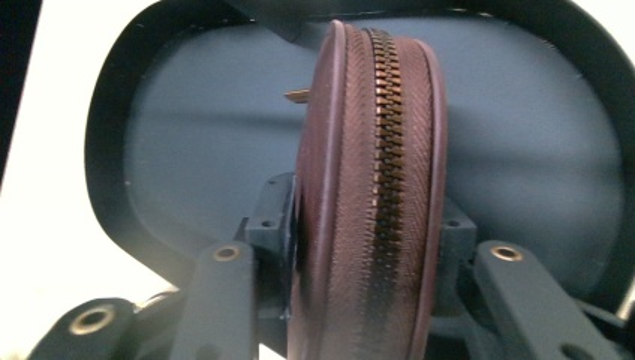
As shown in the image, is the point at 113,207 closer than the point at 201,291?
No

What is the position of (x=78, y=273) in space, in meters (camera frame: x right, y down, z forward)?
(-0.202, 0.079, 0.274)

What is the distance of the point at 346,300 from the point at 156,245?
0.584ft

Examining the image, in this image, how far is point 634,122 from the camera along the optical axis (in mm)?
95

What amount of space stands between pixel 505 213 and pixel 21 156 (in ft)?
1.527

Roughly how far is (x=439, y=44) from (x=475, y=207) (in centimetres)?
6.7

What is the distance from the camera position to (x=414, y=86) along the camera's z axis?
7.3 centimetres

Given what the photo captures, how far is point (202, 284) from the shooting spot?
0.062 metres

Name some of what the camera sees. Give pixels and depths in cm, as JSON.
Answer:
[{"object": "round brown zip pouch", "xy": [370, 195], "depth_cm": 6.9}]

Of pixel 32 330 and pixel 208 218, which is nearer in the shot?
pixel 208 218

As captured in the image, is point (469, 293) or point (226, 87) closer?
point (469, 293)

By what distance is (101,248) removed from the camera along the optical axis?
258 mm

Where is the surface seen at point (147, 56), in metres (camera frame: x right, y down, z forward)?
(-0.122, -0.090, 0.234)

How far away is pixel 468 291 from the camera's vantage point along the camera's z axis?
0.074m

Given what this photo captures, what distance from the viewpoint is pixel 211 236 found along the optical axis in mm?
192

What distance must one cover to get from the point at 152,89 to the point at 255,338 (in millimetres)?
234

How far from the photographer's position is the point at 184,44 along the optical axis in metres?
0.219

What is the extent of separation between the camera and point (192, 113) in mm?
210
